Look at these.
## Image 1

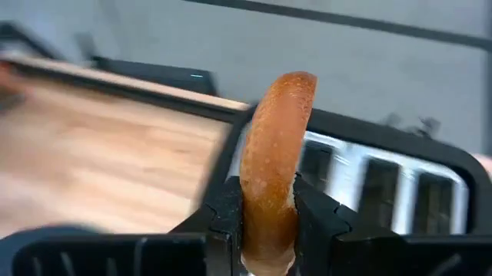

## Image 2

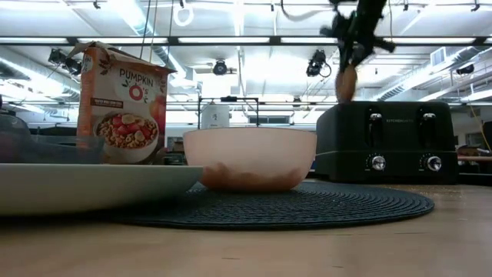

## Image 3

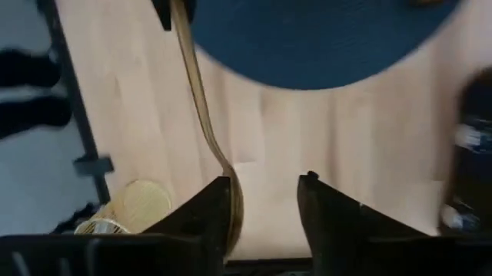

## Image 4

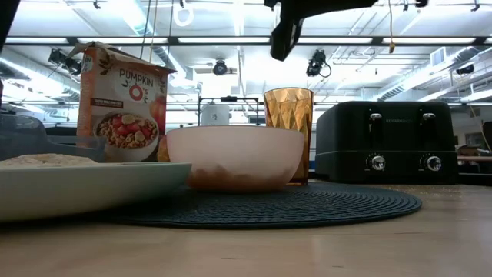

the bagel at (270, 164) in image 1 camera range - 9.0 centimeters
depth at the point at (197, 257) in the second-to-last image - 5.5 centimeters
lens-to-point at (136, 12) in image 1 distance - 167.3 centimeters
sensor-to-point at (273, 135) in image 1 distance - 9.4 centimeters
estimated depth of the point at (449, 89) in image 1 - 131.5 centimeters
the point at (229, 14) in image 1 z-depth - 163.1 centimeters
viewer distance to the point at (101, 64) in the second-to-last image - 31.9 centimeters
